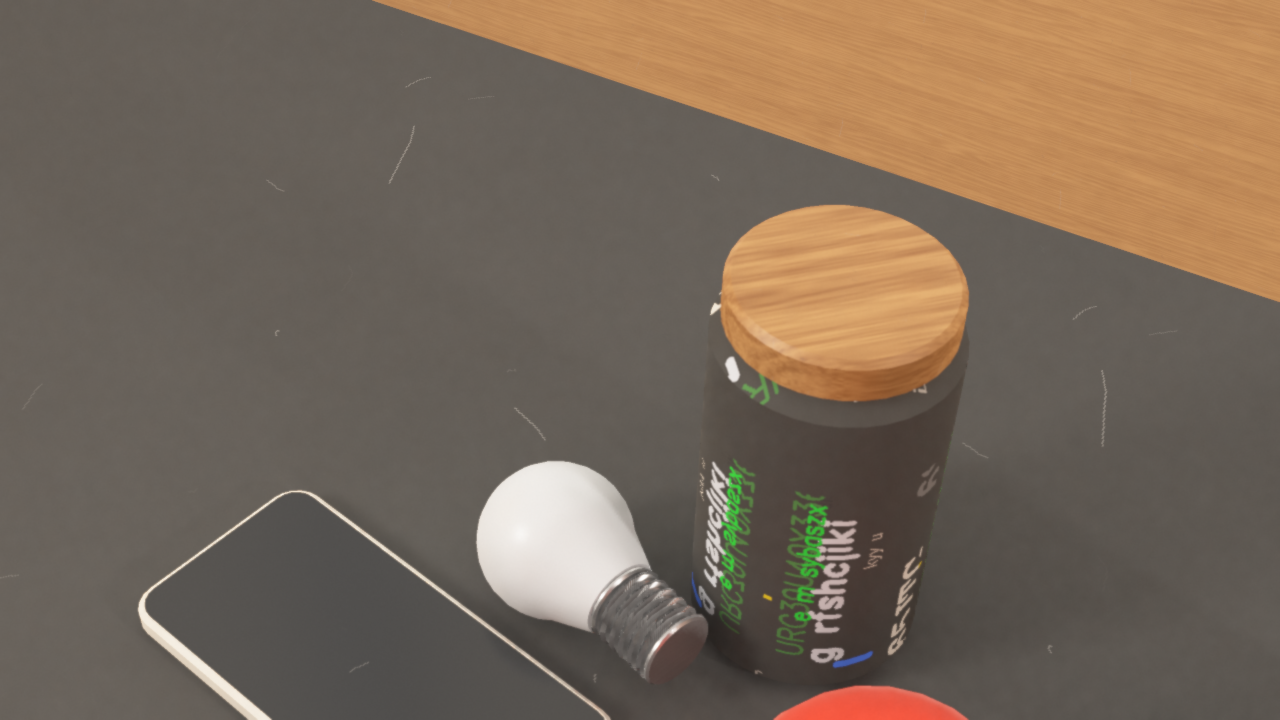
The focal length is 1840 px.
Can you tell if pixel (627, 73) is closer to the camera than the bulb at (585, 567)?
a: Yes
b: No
b
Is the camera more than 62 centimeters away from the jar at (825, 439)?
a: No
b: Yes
a
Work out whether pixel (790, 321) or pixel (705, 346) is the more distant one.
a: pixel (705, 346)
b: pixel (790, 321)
a
